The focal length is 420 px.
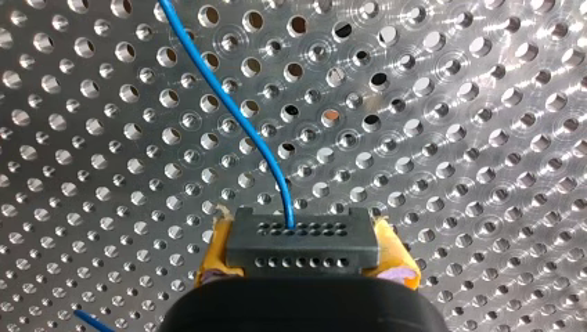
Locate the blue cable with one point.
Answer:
(229, 104)

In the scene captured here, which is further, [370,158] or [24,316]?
[24,316]

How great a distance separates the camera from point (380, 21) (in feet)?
0.596

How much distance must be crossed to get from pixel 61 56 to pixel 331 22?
0.130 metres

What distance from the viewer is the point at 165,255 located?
0.827 feet

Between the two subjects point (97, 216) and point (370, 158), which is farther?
point (97, 216)

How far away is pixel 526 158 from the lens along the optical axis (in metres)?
0.204

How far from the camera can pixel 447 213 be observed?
0.222 metres

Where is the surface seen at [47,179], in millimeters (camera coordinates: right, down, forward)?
(-139, 1, 235)

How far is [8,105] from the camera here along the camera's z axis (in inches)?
8.53

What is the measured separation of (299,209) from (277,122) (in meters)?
0.051

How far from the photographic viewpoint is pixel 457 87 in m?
0.191

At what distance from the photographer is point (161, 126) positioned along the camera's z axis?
0.214m

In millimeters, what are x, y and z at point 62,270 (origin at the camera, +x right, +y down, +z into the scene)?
(-148, 59, 266)

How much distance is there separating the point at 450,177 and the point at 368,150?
44 millimetres

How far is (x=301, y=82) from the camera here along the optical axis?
197 mm

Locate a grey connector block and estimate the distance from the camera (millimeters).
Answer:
[302,240], 115 millimeters

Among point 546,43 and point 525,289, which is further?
point 525,289
